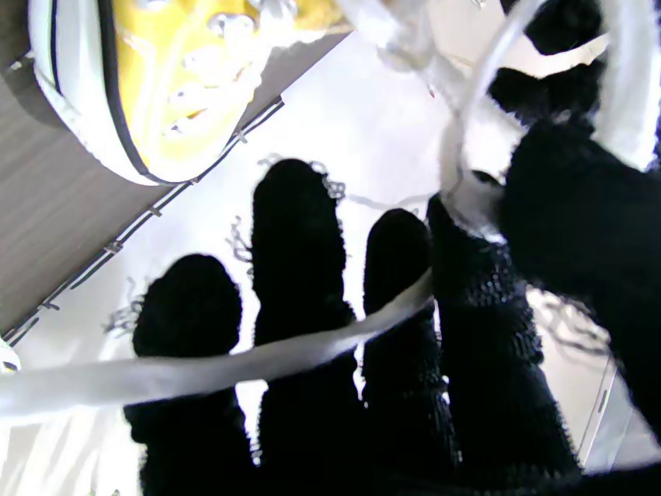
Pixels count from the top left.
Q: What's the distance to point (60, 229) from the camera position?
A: Roughly 298 mm.
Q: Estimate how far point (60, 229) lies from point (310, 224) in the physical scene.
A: Roughly 265 mm.
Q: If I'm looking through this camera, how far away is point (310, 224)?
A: Roughly 97 mm.
